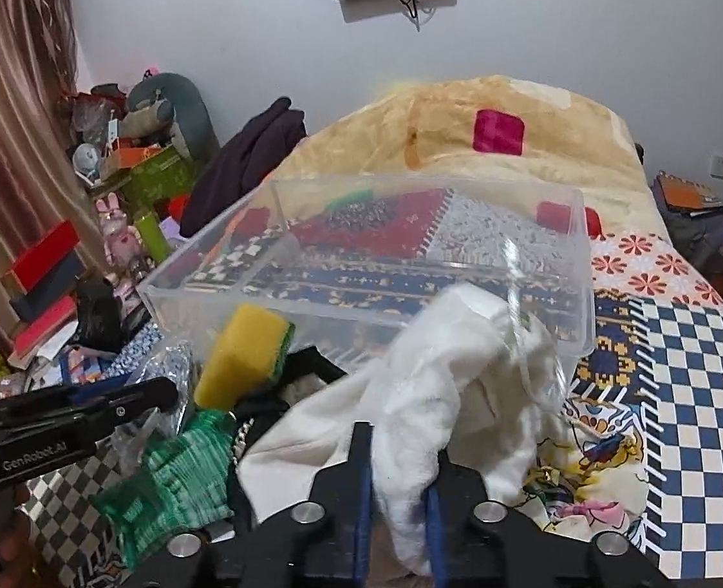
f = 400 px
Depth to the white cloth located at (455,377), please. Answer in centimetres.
10
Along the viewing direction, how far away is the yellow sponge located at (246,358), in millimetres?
167
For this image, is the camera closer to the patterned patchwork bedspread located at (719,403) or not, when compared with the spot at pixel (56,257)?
Yes
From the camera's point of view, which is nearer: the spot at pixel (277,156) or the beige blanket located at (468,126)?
beige blanket located at (468,126)
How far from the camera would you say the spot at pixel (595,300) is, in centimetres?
25
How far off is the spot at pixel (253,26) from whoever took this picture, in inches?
53
